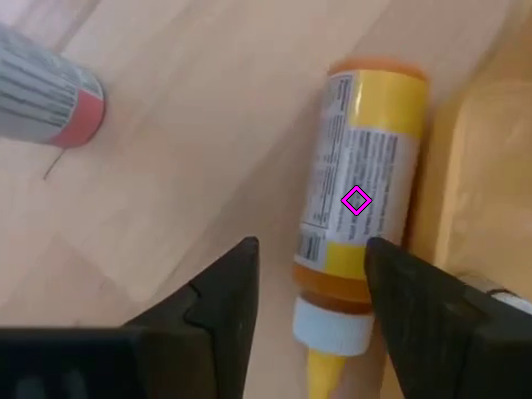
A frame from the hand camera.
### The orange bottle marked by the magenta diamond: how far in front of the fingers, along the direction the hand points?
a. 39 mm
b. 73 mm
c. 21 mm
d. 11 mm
d

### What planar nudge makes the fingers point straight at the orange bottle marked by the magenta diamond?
right by 16 mm; up by 15 mm

